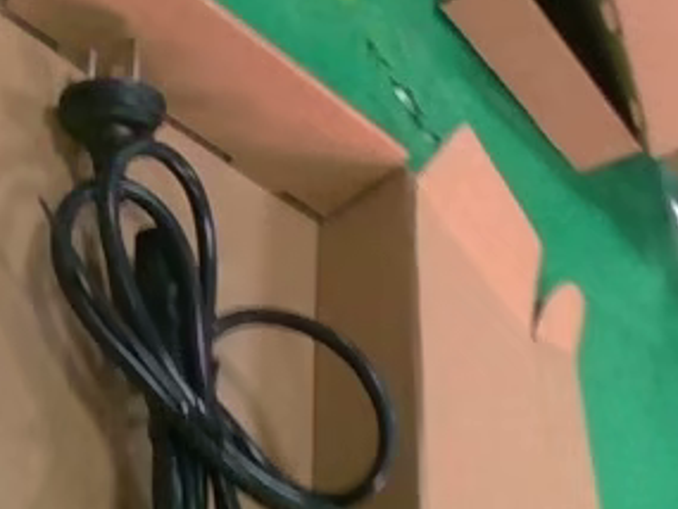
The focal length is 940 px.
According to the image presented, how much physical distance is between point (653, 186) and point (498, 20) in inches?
10.82

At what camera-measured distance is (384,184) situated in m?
0.417

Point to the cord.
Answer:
[184,407]

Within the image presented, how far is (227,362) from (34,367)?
0.085 m

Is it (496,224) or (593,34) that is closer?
(496,224)

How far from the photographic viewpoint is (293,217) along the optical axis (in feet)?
1.377

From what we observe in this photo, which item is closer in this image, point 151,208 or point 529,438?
point 151,208

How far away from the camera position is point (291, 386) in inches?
15.03

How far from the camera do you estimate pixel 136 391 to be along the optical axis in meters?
0.319

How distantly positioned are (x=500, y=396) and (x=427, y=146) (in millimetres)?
156

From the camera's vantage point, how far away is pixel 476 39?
0.631 meters

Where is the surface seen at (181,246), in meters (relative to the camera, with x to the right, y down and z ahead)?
(-0.054, -0.003, 0.317)

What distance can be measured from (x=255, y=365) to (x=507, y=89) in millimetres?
364

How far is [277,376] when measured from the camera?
1.234 feet

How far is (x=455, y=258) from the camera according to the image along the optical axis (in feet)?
1.450

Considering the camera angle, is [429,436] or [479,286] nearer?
[429,436]

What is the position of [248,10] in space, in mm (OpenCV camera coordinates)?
(-45, -120, 452)

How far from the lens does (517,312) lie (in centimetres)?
52.1
